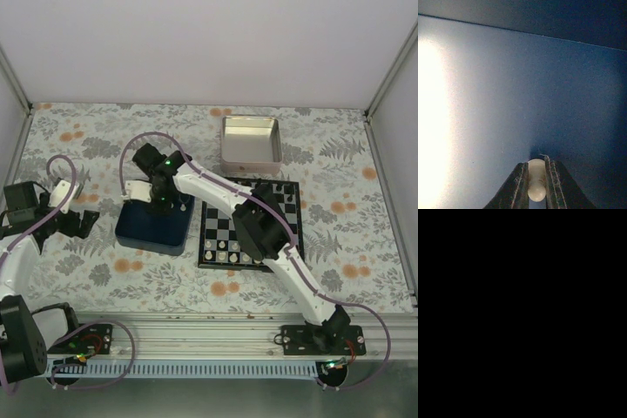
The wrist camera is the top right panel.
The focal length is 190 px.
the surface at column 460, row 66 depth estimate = 9.9 centimeters
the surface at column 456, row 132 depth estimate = 10.2 centimeters
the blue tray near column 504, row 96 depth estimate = 9.9 centimeters
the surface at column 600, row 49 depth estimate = 9.5 centimeters
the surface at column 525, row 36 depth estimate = 9.7 centimeters
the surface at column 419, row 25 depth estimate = 9.9 centimeters
